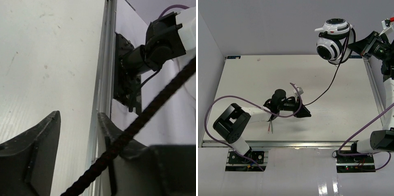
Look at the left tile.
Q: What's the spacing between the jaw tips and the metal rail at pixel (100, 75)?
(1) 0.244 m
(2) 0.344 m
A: (1)
